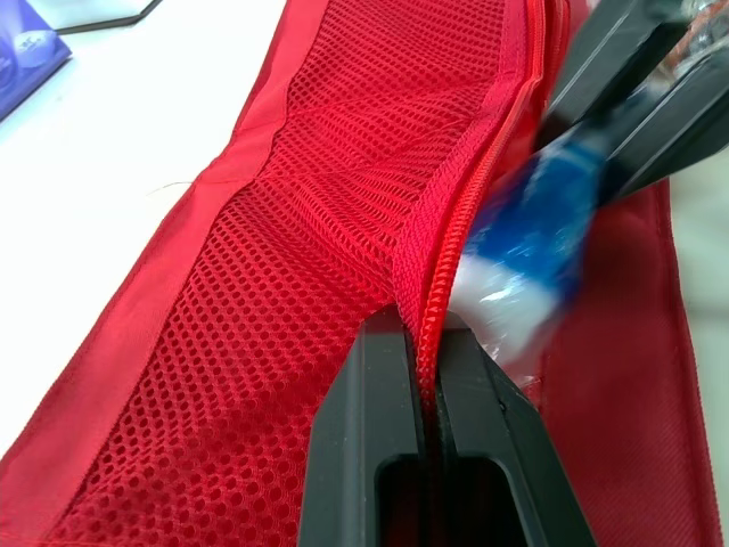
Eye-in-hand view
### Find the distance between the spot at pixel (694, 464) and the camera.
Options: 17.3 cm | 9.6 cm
9.6 cm

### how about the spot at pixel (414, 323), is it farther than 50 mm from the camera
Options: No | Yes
Yes

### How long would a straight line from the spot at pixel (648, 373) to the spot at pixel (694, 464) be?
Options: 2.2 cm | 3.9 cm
2.2 cm

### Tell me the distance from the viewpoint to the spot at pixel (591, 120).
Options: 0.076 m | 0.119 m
0.119 m

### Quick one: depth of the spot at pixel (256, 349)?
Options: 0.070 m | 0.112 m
0.112 m

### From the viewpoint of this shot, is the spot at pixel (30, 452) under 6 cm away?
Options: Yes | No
No

